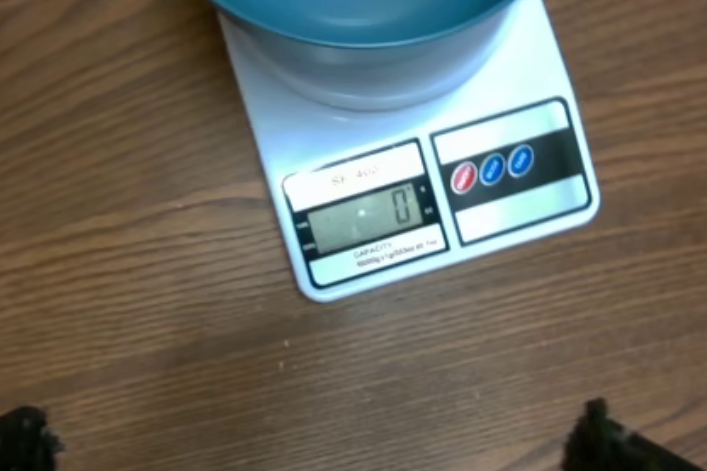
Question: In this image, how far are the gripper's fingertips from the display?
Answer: 17.4 cm.

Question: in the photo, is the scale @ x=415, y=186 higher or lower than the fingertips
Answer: Higher.

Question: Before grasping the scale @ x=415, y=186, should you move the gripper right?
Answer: Yes.

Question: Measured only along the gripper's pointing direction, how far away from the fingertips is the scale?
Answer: 17.6 cm.

